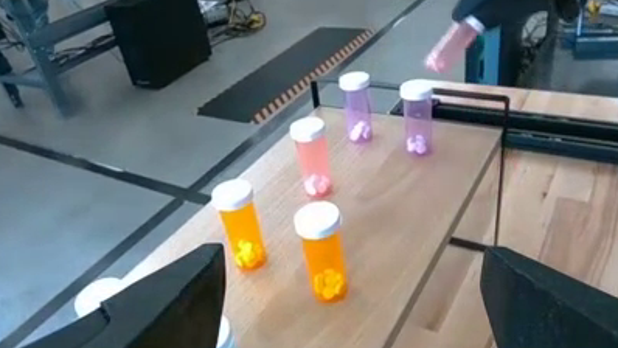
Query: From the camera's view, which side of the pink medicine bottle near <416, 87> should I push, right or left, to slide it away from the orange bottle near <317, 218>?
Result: left
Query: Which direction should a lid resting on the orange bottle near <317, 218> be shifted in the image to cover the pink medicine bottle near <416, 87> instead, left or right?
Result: right
